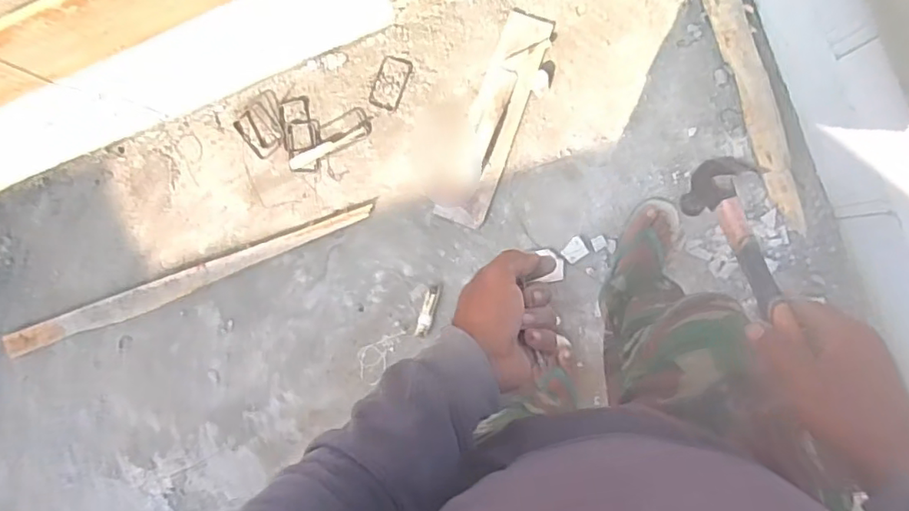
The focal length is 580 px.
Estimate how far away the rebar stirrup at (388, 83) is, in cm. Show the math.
Endpoints: (401, 57), (380, 108)
Physical size ≈ 13.3 cm
Apparent size = √((401 - 380)² + (108 - 57)²) = 55 px
Distance = focal length × physical size / apparent size = 580 × 13.3 / 55 = 140.3 cm
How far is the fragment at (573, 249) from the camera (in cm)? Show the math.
Endpoints: (563, 257), (585, 243)
Physical size ≈ 6.1 cm
Apparent size = √((585 - 563)² + (257 - 243)²) = 26 px
Distance = focal length × physical size / apparent size = 580 × 6.1 / 26 = 136.1 cm
